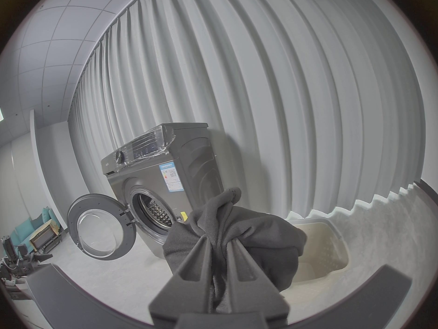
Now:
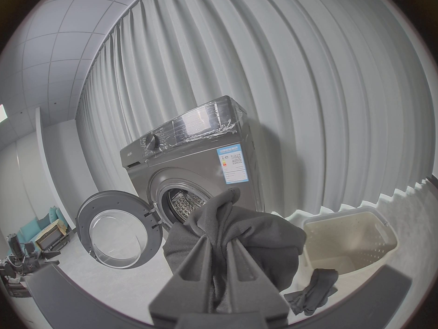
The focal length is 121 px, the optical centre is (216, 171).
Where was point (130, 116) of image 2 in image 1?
[115, 124]
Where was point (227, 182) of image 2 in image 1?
[169, 190]
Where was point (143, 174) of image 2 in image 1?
[117, 181]
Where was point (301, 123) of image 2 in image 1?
[263, 132]
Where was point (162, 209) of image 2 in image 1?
[134, 210]
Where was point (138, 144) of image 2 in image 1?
[112, 156]
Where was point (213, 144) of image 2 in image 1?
[156, 161]
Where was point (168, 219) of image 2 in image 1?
[140, 219]
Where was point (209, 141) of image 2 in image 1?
[154, 159]
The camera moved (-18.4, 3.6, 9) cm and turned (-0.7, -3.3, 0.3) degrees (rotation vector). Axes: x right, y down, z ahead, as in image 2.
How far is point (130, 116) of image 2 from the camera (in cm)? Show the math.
Match in image 1: (115, 124)
Lens distortion: too large to triangulate
Estimated depth ≈ 106.2 cm
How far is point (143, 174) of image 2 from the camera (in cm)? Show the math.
Match in image 1: (117, 181)
Lens distortion: too large to triangulate
Estimated depth ≈ 49.2 cm
